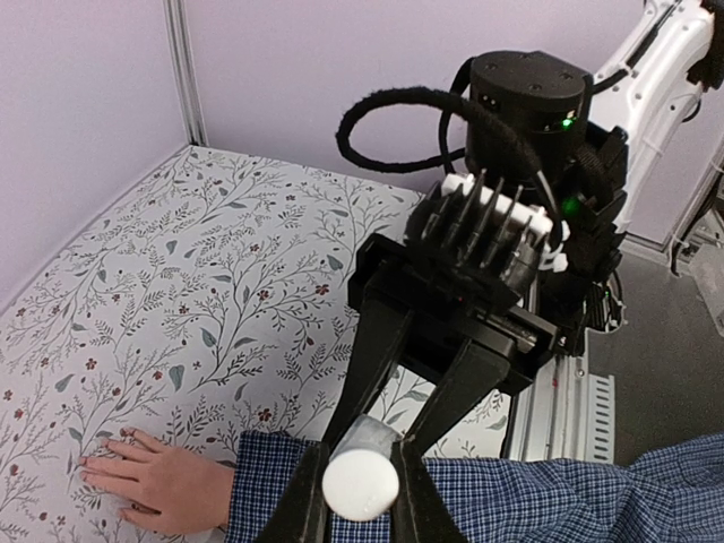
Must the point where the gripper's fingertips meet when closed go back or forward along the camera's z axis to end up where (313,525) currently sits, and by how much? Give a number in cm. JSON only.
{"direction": "back", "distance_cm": 3.5}

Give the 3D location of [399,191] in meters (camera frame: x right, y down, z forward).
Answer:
(0.070, -0.128, 0.650)

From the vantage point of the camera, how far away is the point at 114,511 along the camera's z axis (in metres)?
0.27

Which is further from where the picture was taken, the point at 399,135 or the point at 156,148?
the point at 156,148

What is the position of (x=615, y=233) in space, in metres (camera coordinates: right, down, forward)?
(0.285, -0.036, 0.362)

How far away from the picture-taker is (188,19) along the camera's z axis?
24.48 inches

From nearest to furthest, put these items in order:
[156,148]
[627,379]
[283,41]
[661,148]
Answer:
1. [661,148]
2. [627,379]
3. [283,41]
4. [156,148]

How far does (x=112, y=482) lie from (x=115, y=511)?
35 mm

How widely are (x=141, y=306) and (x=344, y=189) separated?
374mm

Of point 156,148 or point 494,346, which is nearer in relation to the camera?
point 494,346

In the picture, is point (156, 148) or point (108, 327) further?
point (156, 148)

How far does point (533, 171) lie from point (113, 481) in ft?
1.34

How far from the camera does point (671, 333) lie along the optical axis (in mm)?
443

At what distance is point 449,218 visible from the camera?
93 millimetres

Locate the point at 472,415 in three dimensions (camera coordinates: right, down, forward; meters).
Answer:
(0.119, 0.156, 0.372)

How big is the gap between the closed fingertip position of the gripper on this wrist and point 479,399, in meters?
0.07

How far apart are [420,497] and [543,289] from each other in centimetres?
46.5

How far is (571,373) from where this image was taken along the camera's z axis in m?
0.40

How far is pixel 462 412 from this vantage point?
0.462 ft

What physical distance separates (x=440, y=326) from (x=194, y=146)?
774 mm

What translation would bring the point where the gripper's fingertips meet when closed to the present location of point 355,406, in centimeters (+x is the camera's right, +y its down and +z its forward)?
(-0.2, 0.4, 5.4)

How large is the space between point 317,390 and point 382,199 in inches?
13.83

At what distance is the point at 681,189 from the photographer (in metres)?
0.50

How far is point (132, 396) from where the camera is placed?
0.37 m

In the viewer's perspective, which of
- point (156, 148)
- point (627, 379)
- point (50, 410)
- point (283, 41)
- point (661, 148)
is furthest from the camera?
point (156, 148)

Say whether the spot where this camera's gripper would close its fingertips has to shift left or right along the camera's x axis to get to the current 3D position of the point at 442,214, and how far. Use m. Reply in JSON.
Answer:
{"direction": "right", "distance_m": 0.020}

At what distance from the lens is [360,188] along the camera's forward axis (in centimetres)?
65.3
